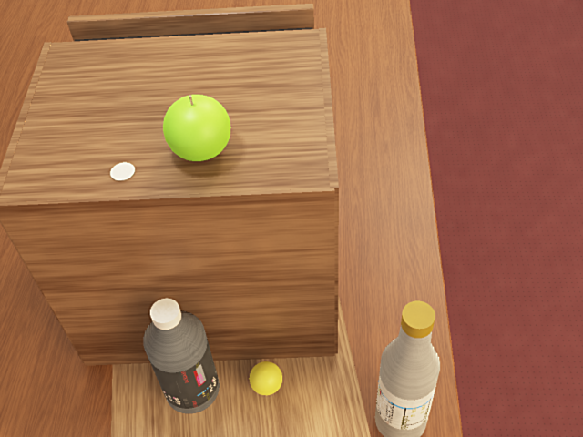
Tell me the distance between the camera and pixel (234, 26).
1: 193.7 cm
2: 292.0 cm
3: 85.3 cm
4: 128.5 cm
3

Estimate the distance that separates the coin @ (122, 171) and the ball @ (265, 378).
1: 121.8 cm
2: 61.4 cm
3: 15.6 cm
4: 30.9 cm
4

i need the depth for the ball @ (265, 378)
1: 81.7 cm
2: 161.2 cm
1

Work out how far the coin @ (122, 171) is from the camera's viewpoint.
1: 65.9 cm
2: 36.5 cm
3: 20.2 cm
1

